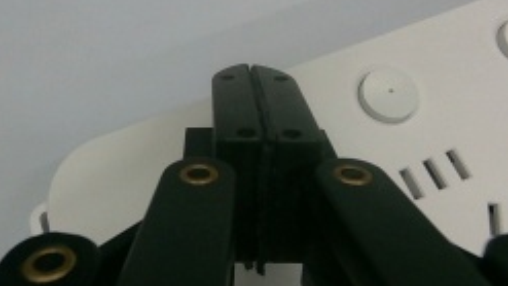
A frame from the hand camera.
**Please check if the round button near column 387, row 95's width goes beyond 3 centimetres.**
no

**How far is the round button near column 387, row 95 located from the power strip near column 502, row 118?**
2.9 centimetres

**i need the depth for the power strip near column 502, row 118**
11.1 centimetres

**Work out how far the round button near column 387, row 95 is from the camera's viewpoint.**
11.3 centimetres

